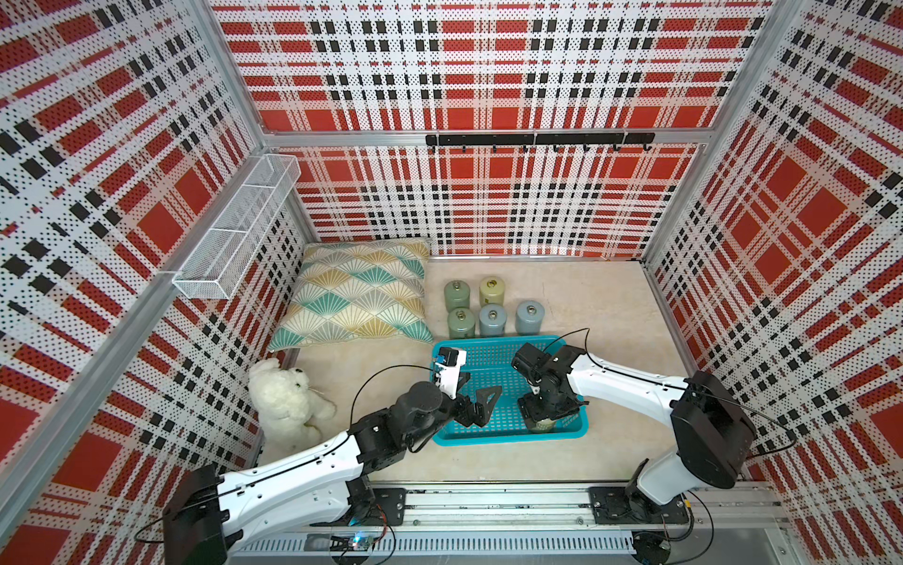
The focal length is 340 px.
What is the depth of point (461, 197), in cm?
110.5
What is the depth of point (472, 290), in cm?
105.7
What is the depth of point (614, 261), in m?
1.264
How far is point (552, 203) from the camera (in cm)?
112.4
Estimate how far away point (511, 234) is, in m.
1.241
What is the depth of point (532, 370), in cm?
68.8
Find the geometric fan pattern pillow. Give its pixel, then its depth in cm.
(368, 290), 93.6 cm
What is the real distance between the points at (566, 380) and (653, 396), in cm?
14.8
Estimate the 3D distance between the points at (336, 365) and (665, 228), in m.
1.122
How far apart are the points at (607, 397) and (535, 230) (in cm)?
76.9
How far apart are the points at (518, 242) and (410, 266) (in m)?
0.428
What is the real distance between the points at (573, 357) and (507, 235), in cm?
70.4
